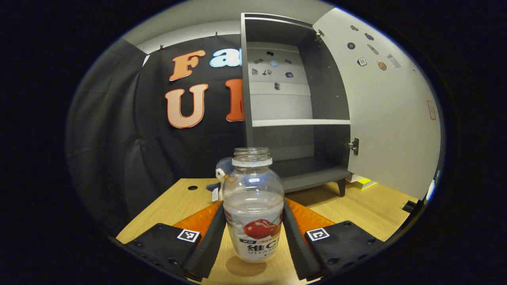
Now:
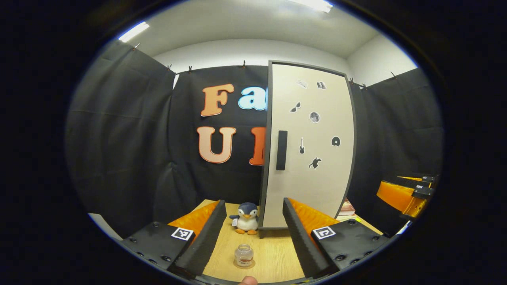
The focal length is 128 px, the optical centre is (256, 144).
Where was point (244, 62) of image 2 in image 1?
[216, 33]
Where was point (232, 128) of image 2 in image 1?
[203, 84]
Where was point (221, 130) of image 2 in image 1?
[191, 88]
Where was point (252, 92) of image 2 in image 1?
[224, 53]
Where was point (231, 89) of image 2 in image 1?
[202, 54]
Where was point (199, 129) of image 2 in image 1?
[167, 94]
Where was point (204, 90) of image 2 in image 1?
[174, 59]
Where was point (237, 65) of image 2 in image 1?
[209, 36]
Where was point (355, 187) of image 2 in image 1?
hidden
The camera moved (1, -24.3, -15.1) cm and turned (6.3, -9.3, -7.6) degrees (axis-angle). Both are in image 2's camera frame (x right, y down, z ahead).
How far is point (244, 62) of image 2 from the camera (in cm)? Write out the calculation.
Same point in image 1: (216, 33)
Lens distortion: too large to triangulate
Depth by eye ≈ 99.4 cm
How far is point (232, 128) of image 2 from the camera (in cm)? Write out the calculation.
Same point in image 1: (203, 84)
Lens distortion: too large to triangulate
Depth by eye ≈ 94.4 cm
